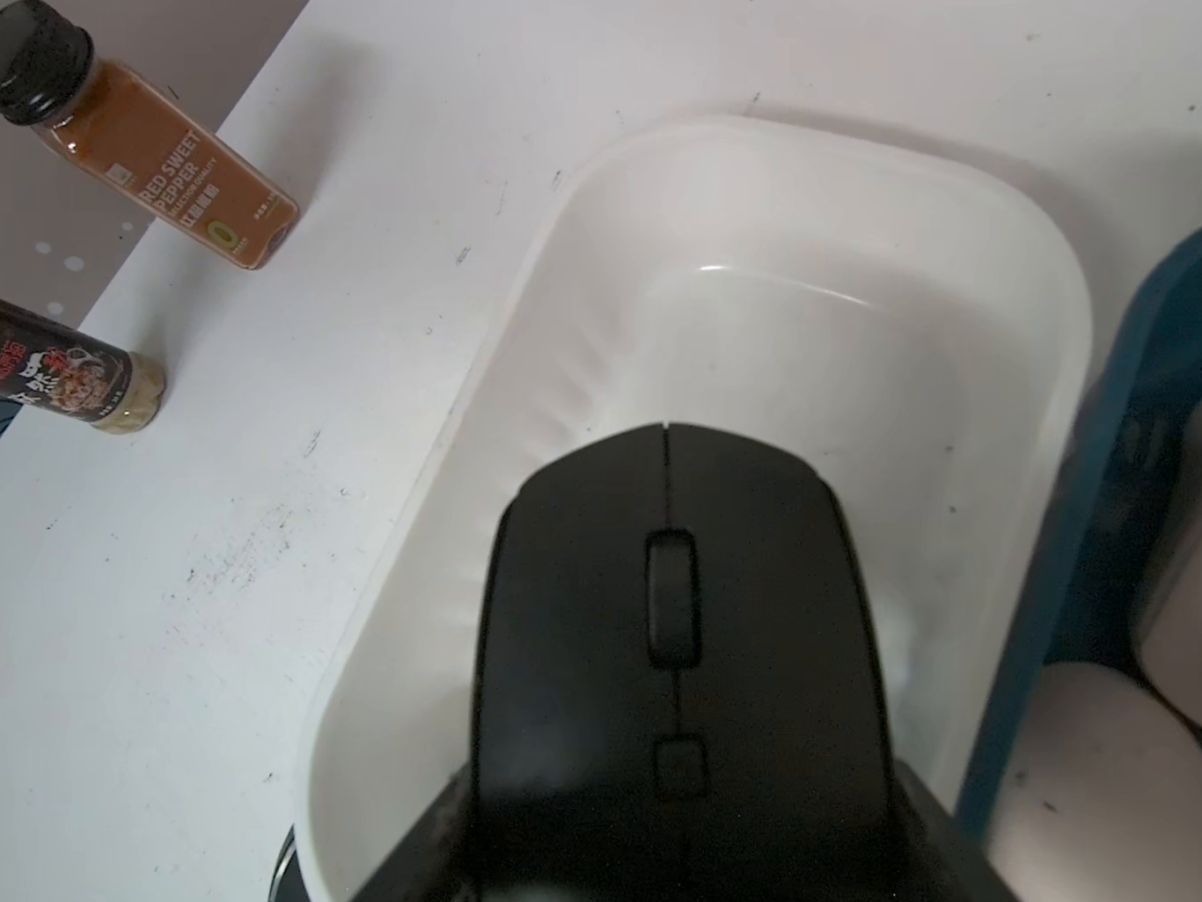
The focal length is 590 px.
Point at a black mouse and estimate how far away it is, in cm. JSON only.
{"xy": [682, 838], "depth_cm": 7.2}
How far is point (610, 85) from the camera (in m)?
0.29
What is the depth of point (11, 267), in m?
0.35
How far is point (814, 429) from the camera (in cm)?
22.0
